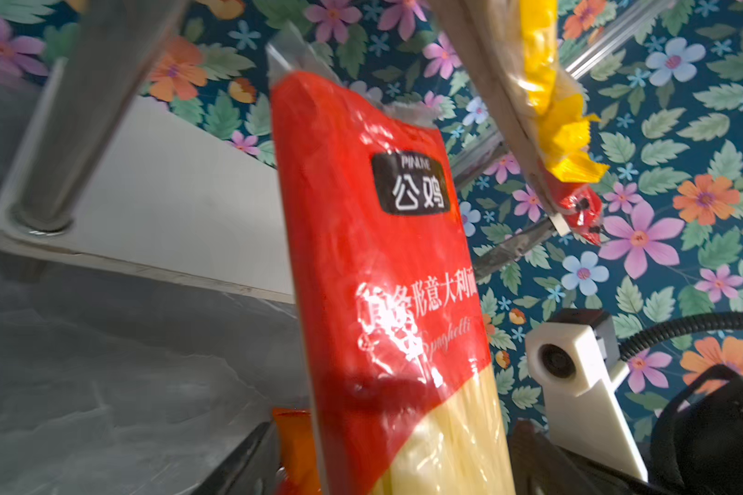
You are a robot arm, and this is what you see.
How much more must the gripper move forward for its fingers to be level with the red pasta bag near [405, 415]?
1.1 cm
